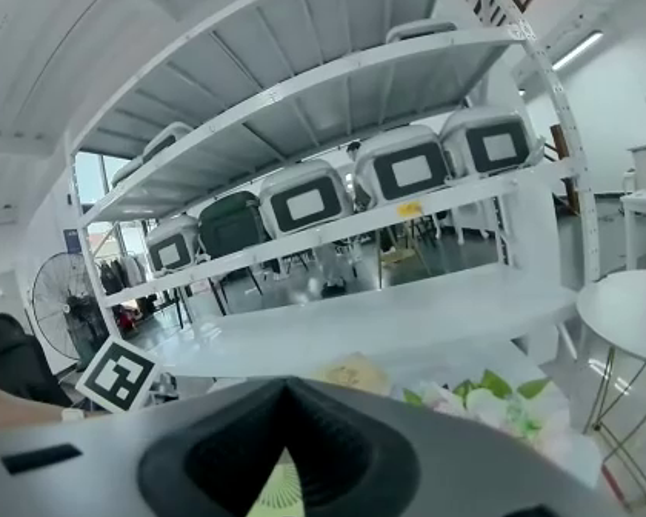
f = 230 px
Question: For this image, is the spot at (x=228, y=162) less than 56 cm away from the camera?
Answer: no

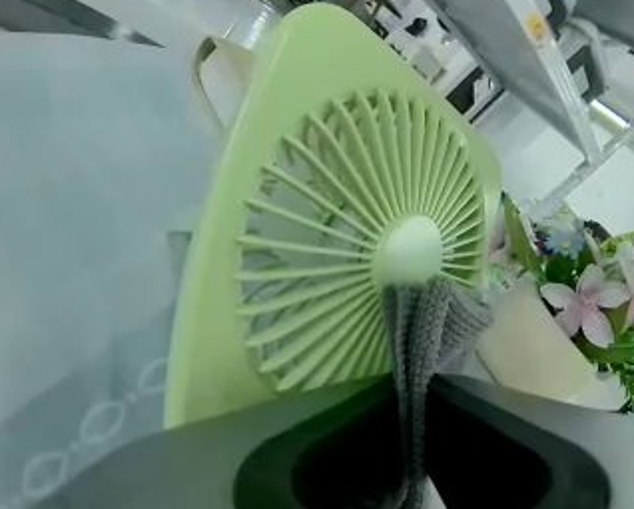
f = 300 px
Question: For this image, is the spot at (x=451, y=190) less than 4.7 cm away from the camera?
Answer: no

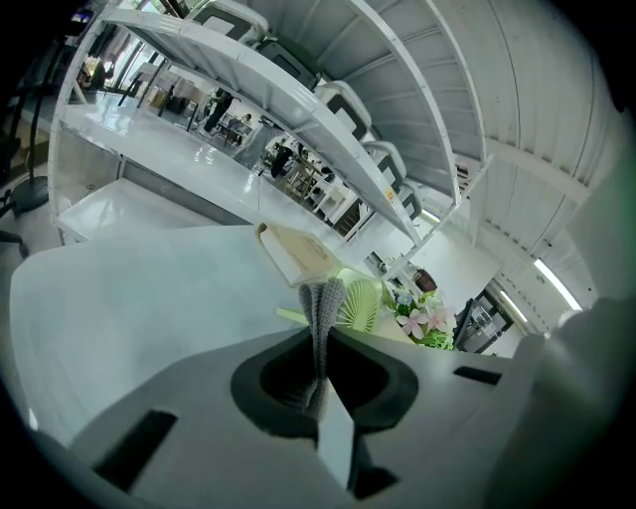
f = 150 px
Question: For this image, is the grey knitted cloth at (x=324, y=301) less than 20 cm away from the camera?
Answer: yes

